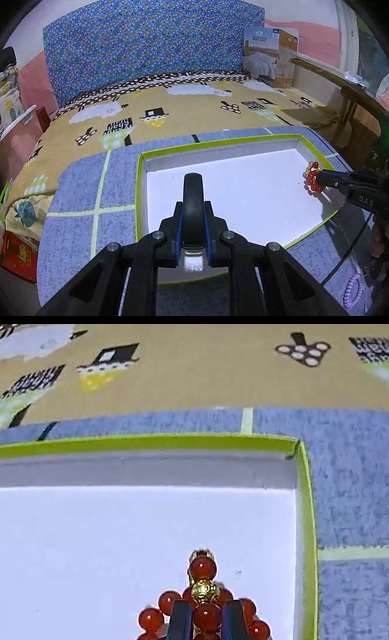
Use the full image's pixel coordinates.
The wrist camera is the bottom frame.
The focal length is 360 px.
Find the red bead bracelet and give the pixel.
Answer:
(203, 598)

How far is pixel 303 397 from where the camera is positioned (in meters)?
0.382

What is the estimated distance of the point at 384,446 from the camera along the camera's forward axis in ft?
0.667

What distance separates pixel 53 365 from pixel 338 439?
0.534 meters

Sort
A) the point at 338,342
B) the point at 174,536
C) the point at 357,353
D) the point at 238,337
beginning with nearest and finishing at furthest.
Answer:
the point at 174,536 < the point at 357,353 < the point at 338,342 < the point at 238,337

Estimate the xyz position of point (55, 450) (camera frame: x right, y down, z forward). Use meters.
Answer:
(-0.082, -0.020, 0.205)

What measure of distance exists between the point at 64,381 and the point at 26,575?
16.20 inches

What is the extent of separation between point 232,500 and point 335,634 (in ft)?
0.287

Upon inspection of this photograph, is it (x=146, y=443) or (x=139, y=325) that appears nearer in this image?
(x=146, y=443)

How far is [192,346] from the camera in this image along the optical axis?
543 millimetres

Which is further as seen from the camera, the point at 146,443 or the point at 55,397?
the point at 55,397

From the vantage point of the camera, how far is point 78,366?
55.6 cm

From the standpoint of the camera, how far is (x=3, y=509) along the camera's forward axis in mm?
215

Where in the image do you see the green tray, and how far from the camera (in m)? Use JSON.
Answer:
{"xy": [308, 503], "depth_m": 0.142}

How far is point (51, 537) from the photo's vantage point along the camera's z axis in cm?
19.1

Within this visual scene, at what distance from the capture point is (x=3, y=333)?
881mm

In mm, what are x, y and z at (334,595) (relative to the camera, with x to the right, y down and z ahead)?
(60, 48, 141)

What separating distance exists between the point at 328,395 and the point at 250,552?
0.927ft

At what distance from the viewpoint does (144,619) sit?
0.411ft
